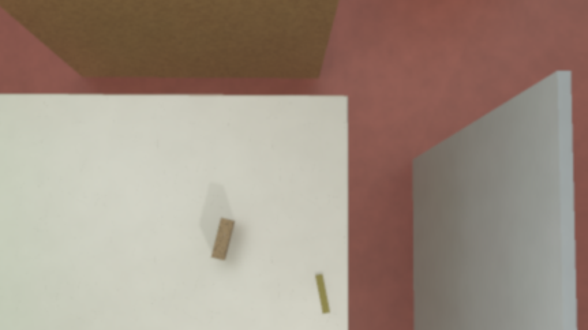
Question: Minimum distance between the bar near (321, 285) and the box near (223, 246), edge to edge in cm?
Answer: 15.2

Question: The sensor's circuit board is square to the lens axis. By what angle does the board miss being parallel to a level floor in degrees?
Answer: 7

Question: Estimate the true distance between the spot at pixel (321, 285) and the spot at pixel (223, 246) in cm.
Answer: 17.9

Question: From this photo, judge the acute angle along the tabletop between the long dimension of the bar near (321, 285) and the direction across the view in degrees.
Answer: 79

